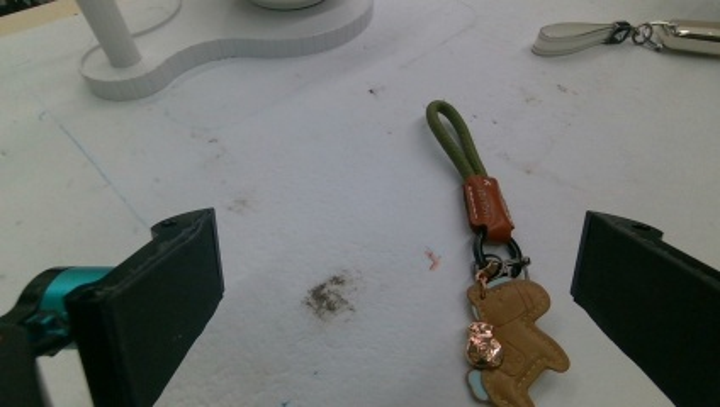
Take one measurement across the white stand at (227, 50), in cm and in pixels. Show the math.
True size: about 16.9 cm
Endpoints: (90, 50), (325, 50)
Size in pixels = 325 - 90 = 235 px
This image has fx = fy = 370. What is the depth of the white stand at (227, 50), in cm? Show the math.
Distance from the camera = focal length * true size / size in pixels = 370 * 16.9 / 235 = 26.6 cm
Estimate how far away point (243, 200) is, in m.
0.208
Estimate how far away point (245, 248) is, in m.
0.191
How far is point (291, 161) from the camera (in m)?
0.227
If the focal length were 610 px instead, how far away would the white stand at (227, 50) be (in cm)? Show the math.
Distance from the camera = focal length * true size / size in pixels = 610 * 16.9 / 235 = 43.9 cm
